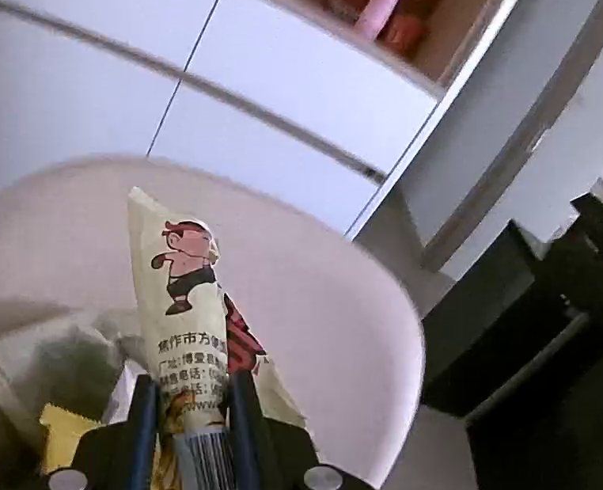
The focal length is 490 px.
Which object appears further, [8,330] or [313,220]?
[313,220]

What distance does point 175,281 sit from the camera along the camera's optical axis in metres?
0.128

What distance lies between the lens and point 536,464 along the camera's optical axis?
148.7 centimetres

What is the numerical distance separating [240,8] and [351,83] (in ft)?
0.737

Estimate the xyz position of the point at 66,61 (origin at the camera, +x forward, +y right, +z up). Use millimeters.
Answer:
(756, -406, 341)

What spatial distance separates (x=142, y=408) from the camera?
0.310ft

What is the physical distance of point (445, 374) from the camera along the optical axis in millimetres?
1691

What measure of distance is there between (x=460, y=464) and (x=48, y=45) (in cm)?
182.1

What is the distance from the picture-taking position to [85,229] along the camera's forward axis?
26.1 cm

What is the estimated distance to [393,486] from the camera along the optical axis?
54.12 inches

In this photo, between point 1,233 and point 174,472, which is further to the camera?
point 1,233

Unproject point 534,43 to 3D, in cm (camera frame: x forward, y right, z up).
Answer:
(233.3, 135.7, 110.5)

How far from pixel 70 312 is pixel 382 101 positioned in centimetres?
69.3

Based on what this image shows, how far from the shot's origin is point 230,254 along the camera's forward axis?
30.8 centimetres

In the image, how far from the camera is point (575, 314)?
153.3 cm

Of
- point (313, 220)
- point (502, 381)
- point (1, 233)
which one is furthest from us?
point (502, 381)

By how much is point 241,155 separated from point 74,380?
66.9 centimetres
